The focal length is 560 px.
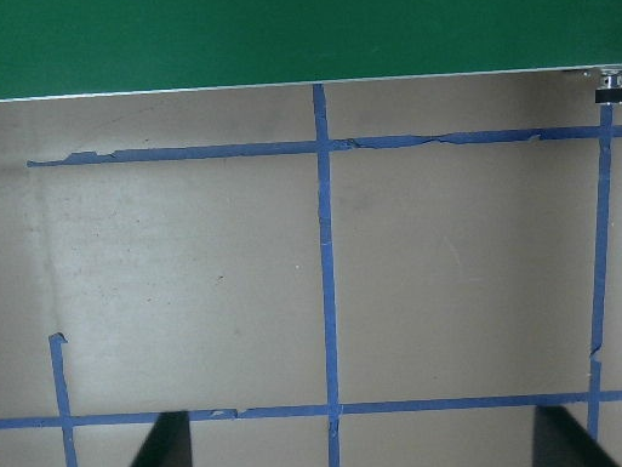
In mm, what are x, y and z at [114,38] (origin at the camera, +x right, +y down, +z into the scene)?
(-135, -134, 382)

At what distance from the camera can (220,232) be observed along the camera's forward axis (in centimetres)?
49.0

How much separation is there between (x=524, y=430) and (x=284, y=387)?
0.227 metres

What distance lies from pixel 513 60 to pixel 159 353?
382 millimetres

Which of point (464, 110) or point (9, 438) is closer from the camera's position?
point (464, 110)

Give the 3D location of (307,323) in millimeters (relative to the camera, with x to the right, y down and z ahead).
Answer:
(-3, 80, 505)

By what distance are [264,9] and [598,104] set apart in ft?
0.948

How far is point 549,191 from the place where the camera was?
0.479m

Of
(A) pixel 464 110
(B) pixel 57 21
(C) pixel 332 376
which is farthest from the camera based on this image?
(C) pixel 332 376

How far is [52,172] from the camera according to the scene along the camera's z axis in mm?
481

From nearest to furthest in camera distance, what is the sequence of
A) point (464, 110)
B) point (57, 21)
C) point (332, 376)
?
point (57, 21) → point (464, 110) → point (332, 376)

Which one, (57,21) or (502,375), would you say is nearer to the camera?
(57,21)

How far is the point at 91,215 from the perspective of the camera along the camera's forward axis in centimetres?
48.8

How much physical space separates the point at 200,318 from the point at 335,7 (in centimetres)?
28.7

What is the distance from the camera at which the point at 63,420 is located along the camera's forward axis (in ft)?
1.730

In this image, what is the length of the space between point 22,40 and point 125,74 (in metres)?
0.074

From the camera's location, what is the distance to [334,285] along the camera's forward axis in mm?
498

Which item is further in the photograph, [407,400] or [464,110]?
[407,400]

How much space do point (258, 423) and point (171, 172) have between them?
24.3 centimetres

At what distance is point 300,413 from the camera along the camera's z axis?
1.715ft

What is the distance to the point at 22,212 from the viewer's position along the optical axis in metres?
0.488

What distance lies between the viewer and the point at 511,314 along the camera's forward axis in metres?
0.501

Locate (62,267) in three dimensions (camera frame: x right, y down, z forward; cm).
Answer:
(-21.9, 3.0, 49.8)
